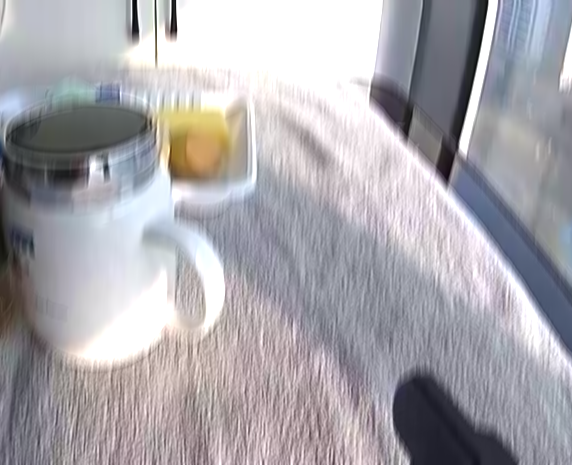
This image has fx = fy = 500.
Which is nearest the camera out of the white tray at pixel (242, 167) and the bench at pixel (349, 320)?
bench
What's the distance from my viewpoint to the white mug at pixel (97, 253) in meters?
0.205
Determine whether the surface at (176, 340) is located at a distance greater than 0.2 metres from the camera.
yes
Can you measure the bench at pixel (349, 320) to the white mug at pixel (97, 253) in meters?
0.159
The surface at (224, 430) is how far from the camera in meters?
0.223
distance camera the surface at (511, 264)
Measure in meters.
0.374
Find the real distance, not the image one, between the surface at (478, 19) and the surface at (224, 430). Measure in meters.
0.780
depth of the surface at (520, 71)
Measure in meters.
0.900
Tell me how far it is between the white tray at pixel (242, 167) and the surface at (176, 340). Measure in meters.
0.162
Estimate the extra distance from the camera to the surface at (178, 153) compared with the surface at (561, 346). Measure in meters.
0.090
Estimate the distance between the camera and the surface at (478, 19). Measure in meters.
0.743
